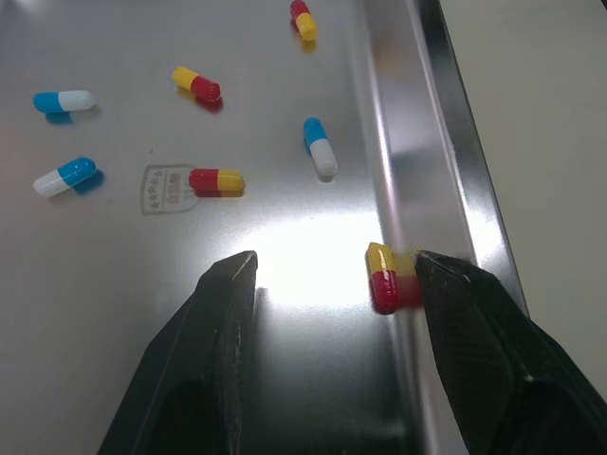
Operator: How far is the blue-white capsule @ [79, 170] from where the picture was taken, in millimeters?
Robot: The camera is 129 mm from the blue-white capsule @ [79, 170].
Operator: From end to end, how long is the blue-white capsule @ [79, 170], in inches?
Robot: Around 0.8 in long.
